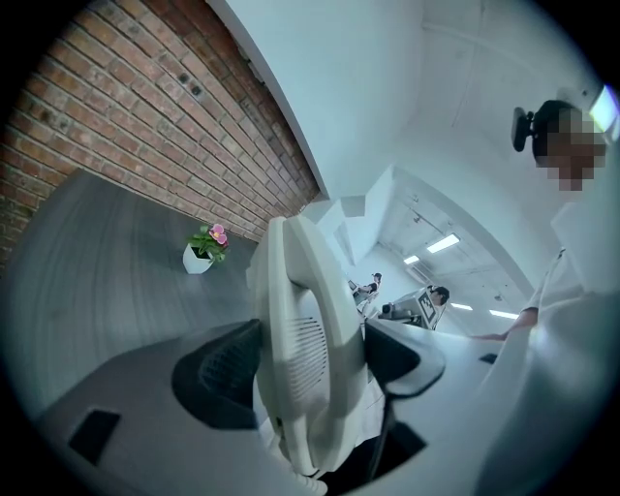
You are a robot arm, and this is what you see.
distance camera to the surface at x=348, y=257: 399.5cm
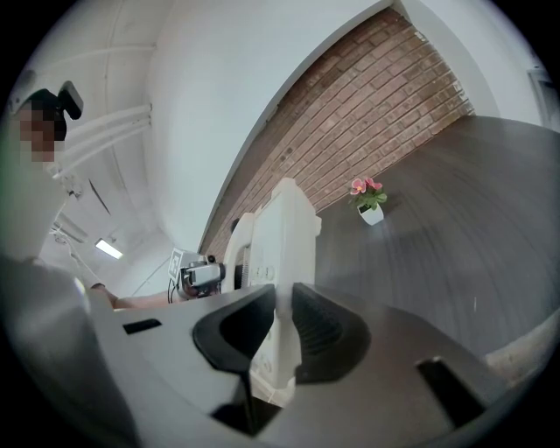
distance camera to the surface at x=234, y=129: 68.2cm
